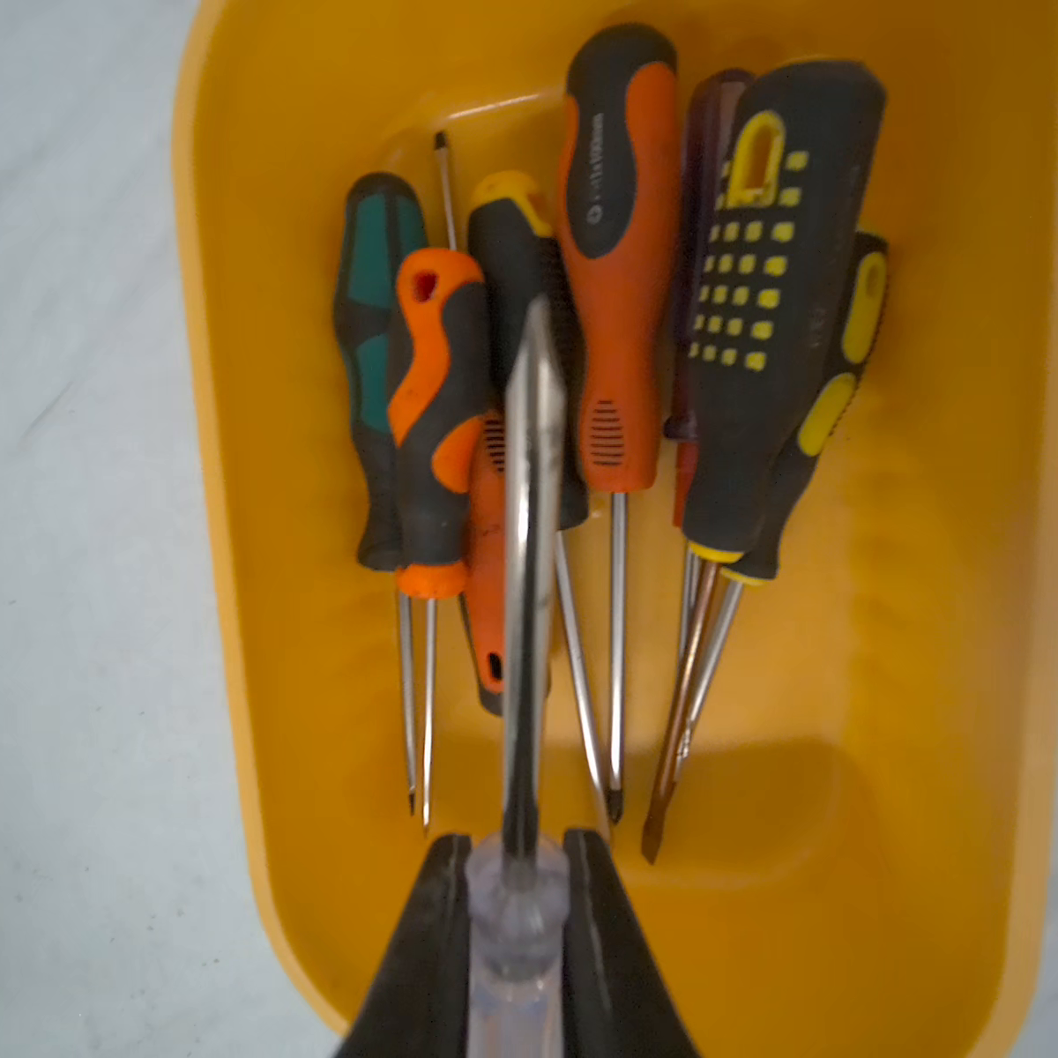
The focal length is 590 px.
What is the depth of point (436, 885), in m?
0.080
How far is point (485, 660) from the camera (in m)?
0.174
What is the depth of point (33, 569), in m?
0.254
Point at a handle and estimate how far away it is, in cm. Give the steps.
Position in the image: (619, 178)
Opposite edges: (563, 257), (672, 258)
Apparent size = √((672 − 563)² + (258 − 257)²) = 109 px
Actual size ≈ 2.7 cm
Depth = focal length × actual size / apparent size = 590 × 2.7 / 109 = 14.6 cm
